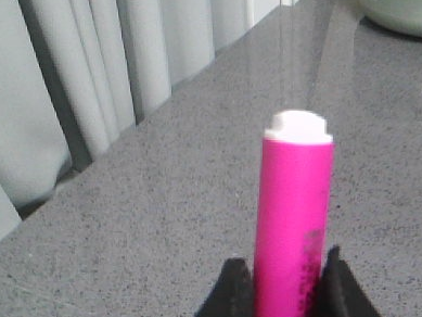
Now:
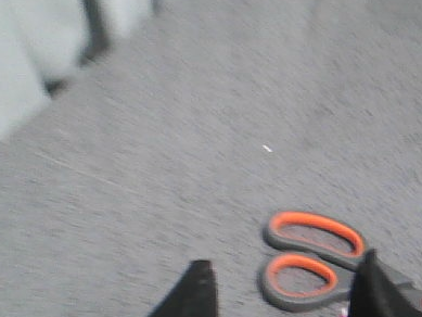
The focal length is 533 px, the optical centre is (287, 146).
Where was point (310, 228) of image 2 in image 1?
out of view
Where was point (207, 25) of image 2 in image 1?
[184, 132]
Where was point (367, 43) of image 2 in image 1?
[340, 136]
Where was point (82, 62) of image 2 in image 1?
[58, 181]
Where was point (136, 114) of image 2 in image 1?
[103, 229]
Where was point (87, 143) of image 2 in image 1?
[51, 265]
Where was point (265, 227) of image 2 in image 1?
out of view
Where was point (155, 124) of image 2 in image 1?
[121, 238]
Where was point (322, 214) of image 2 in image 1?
out of view
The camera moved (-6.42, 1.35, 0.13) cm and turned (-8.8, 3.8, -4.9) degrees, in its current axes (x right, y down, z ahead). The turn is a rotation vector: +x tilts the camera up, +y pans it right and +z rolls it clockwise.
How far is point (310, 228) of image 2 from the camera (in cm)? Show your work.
Same point in image 1: out of view, so can't triangulate
Depth by eye ≈ 39.0 cm
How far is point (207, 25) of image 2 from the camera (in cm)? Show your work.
Same point in image 1: (184, 132)
Lens distortion: small
Corrected for the turn = (184, 132) rotated by (8.8, -3.8, 4.9) degrees = (150, 38)
Parallax in x = 150 - 207 = -57 px
Pixels from centre = 150 - 287 = -137 px
Depth = (focal length * move right - pixels from centre * move ahead) / parallax = (533 * (-6.42) - (-137) * 0.13) / (-57) = (-3421.86 - (-17.81)) / (-57) = -3404.05 / (-57) = 59.7 cm
